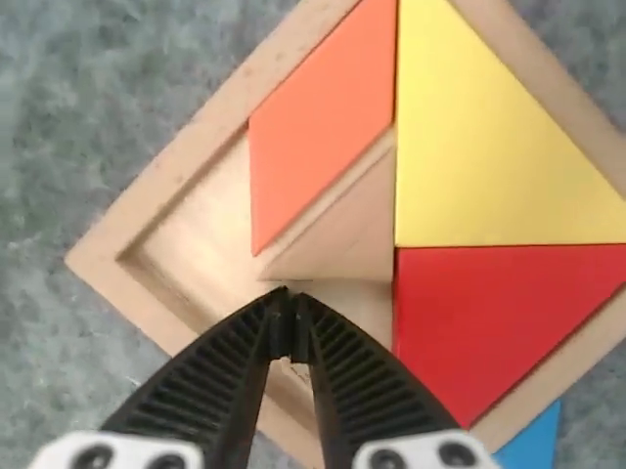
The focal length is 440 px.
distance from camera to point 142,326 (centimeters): 12
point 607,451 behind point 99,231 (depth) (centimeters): 2
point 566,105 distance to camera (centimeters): 11
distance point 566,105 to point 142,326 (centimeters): 13
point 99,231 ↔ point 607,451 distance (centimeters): 17
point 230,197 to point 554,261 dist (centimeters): 9
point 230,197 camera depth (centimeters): 12
